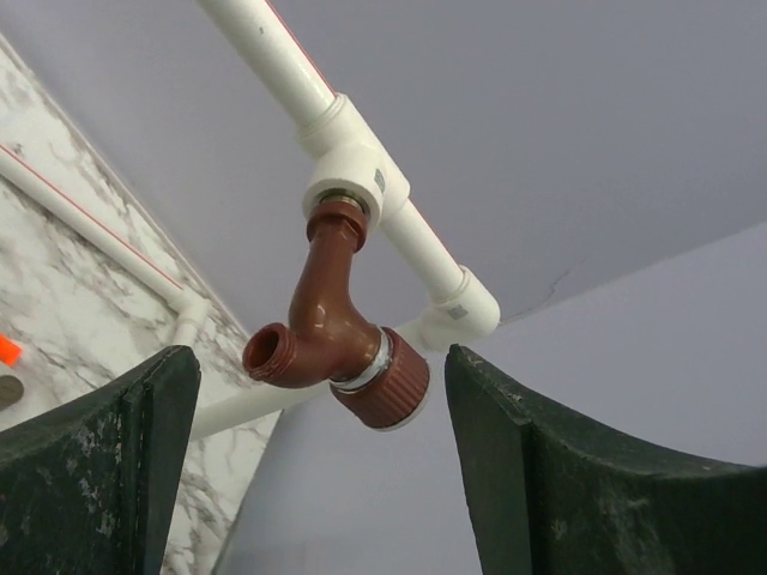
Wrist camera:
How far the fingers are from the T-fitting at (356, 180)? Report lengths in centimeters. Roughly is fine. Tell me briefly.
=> I estimate 11 cm.
